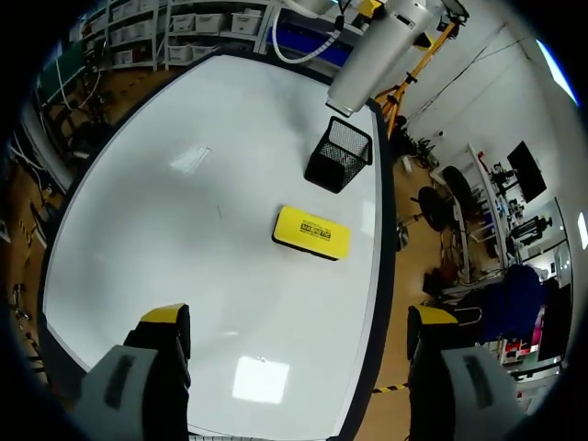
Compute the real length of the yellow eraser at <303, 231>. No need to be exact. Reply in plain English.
My estimate is 0.11 m.

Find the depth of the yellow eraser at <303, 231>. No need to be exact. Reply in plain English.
It's 0.27 m away.

